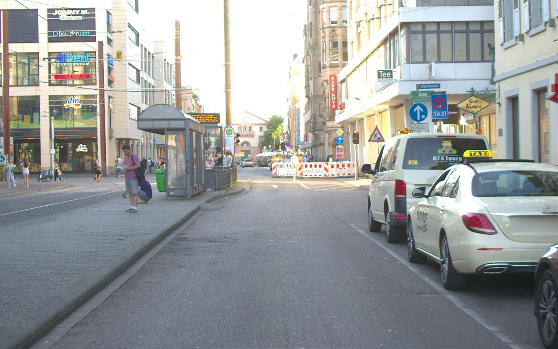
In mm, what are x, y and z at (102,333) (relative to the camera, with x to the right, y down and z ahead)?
(-1531, 1413, 8707)

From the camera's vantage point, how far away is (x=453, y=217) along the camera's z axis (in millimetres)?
11623

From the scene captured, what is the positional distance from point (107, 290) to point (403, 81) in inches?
1413

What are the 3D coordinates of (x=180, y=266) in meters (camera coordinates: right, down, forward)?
(-1.36, 1.32, 13.96)

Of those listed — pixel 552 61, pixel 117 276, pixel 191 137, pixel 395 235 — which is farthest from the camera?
pixel 191 137

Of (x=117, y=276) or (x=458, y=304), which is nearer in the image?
(x=458, y=304)

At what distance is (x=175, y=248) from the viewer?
16502 millimetres

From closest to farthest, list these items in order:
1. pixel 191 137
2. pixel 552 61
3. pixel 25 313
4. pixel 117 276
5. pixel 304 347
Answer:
pixel 304 347, pixel 25 313, pixel 117 276, pixel 552 61, pixel 191 137

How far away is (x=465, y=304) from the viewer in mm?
10448

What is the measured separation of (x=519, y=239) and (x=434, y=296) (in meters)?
1.29

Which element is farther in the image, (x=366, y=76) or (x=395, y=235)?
(x=366, y=76)

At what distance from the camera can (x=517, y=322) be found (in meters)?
9.48

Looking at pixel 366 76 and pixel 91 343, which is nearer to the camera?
pixel 91 343

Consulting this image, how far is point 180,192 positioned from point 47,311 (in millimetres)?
22801

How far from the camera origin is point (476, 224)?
35.0 ft

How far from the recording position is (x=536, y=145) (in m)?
26.8

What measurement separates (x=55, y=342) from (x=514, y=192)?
5.17m

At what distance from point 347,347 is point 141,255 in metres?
6.77

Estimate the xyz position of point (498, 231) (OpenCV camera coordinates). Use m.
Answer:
(2.34, 0.64, 10.50)

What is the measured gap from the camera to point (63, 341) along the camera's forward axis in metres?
8.34

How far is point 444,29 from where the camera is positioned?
44.6m

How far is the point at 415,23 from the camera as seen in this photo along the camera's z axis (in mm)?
44650

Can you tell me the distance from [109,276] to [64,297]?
5.71 feet
